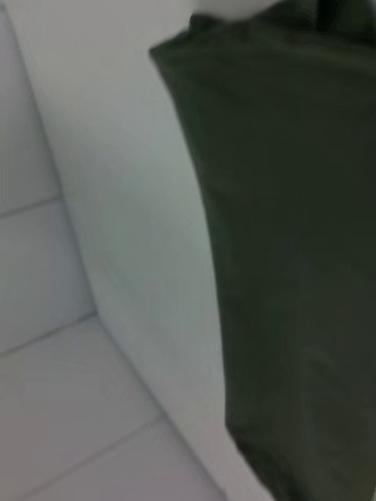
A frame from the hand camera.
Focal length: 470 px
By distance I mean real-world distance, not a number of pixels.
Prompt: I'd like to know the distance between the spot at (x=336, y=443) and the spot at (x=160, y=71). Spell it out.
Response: Three hundred ninety-two millimetres

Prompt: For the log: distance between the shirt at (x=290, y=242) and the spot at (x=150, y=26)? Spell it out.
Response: Two hundred forty-three millimetres

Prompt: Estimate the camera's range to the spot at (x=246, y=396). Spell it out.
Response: Six hundred six millimetres

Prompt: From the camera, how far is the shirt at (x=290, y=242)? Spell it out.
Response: Three hundred eighty-seven millimetres

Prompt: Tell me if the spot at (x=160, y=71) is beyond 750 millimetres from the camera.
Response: No

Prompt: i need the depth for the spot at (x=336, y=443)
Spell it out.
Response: Four hundred fifty-four millimetres

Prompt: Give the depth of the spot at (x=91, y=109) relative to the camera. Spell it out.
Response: Six hundred eighty-nine millimetres

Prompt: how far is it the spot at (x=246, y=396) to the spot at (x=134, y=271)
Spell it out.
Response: Three hundred twenty-two millimetres

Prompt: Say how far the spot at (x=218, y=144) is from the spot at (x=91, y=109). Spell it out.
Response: Three hundred thirty-two millimetres

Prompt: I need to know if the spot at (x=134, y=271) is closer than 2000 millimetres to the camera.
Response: Yes

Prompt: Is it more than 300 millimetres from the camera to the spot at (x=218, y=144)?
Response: Yes

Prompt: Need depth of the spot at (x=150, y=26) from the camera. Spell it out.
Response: Four hundred forty-nine millimetres

